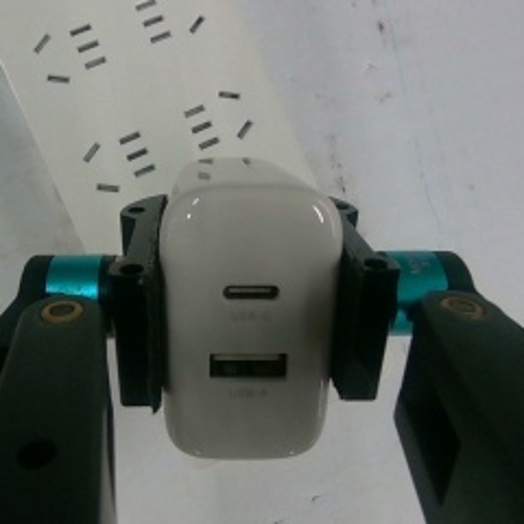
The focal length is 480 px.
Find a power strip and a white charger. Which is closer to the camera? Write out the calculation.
Power strip: pixel (140, 81), depth ≈ 16.9 cm
White charger: pixel (249, 247), depth ≈ 8.8 cm
Depths: 8.8 < 16.9
Answer: white charger
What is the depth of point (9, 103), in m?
0.19
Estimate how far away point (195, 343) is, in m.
0.10
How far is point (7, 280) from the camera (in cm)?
19.0
